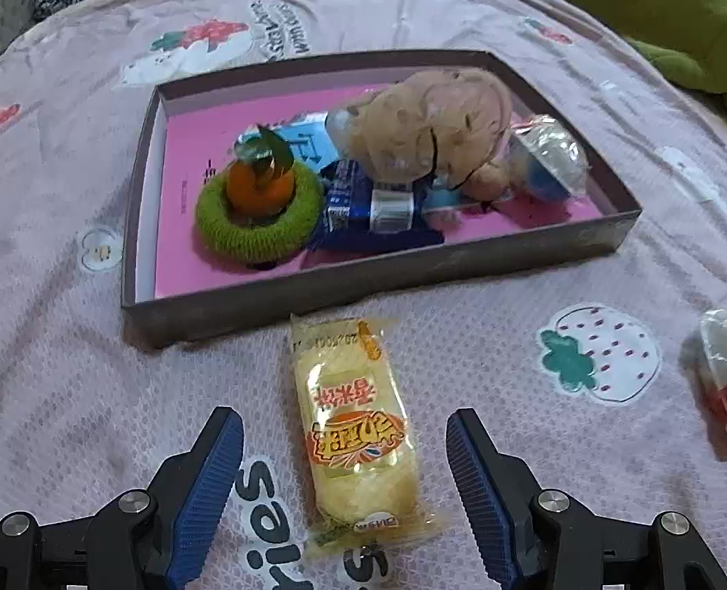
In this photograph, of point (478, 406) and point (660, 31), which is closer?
point (478, 406)

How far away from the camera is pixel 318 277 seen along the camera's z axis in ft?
0.64

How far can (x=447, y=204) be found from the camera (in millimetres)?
263

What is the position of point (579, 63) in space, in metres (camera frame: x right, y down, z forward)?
(0.268, -0.285, 0.427)

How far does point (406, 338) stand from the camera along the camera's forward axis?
0.20 meters

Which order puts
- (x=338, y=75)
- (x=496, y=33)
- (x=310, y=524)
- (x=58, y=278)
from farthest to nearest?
(x=496, y=33)
(x=338, y=75)
(x=58, y=278)
(x=310, y=524)

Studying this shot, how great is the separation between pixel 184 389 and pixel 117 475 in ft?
0.17

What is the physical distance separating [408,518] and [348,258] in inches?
5.36

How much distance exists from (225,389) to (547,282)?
7.09 inches

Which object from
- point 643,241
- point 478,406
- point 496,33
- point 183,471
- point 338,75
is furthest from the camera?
point 496,33

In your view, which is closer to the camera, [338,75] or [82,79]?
[338,75]

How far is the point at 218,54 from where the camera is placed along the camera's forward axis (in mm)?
387

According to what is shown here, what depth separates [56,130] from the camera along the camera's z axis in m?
0.31

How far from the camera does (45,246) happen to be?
0.732 ft

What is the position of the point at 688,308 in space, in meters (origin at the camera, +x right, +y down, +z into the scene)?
(0.210, 0.007, 0.220)

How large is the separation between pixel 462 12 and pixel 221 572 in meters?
0.64

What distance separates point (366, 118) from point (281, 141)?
1.87 inches

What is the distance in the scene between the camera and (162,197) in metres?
0.26

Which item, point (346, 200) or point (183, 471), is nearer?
point (183, 471)

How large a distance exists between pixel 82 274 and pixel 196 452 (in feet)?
0.59

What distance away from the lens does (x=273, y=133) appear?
218 millimetres

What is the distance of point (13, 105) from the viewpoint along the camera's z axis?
346 millimetres

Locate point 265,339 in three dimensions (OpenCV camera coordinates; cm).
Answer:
(-4.7, 2.1, 20.3)
